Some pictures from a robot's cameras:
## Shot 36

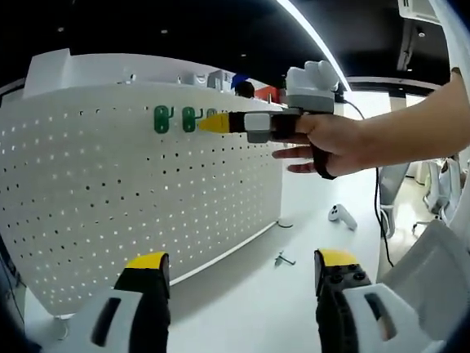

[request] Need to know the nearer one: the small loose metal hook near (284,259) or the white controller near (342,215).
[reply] the small loose metal hook
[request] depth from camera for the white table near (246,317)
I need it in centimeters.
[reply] 22.1 cm
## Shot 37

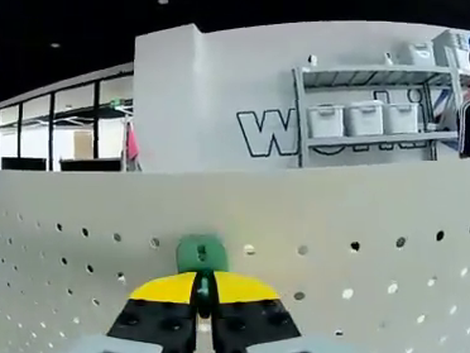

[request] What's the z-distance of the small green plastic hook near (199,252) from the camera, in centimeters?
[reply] 12.6 cm
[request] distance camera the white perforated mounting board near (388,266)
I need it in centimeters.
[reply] 11.5 cm
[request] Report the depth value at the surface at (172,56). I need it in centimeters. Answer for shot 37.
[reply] 254.0 cm
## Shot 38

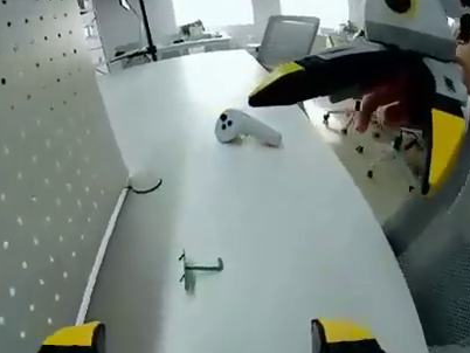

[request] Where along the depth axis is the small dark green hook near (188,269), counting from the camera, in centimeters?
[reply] 23.7 cm
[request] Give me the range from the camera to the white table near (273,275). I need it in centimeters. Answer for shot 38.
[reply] 23.6 cm
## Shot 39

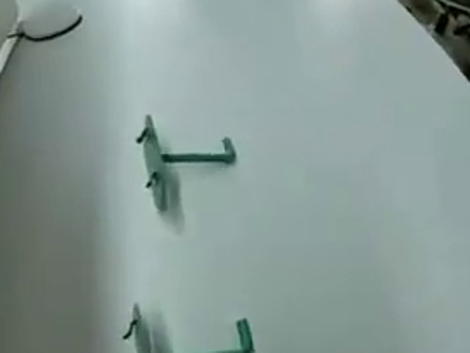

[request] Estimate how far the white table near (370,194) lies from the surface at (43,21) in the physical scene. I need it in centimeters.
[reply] 27.6 cm
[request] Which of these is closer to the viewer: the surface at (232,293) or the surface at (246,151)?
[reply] the surface at (232,293)
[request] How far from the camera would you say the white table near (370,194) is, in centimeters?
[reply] 17.1 cm
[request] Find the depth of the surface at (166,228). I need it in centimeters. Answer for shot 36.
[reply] 27.8 cm
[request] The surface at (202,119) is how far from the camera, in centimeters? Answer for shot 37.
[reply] 260.1 cm
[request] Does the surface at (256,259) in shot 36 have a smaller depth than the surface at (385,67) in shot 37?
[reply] yes
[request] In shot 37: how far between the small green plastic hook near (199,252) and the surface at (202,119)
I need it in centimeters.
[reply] 256.5 cm
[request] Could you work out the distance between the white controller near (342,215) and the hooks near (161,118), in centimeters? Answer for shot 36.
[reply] 57.4 cm
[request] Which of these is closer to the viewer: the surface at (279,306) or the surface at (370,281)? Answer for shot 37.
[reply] the surface at (279,306)
